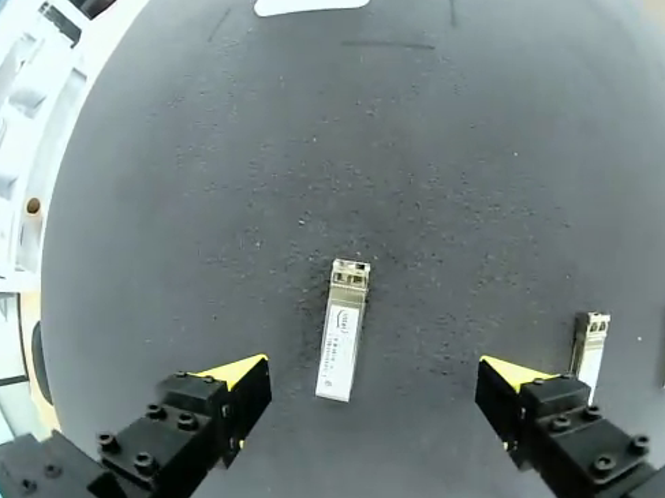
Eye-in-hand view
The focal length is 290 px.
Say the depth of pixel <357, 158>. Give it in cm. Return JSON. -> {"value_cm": 12.1}
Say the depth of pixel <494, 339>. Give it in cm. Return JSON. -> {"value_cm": 10.0}
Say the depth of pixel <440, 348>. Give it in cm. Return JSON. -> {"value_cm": 10.4}
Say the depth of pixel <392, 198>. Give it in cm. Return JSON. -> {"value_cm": 11.5}
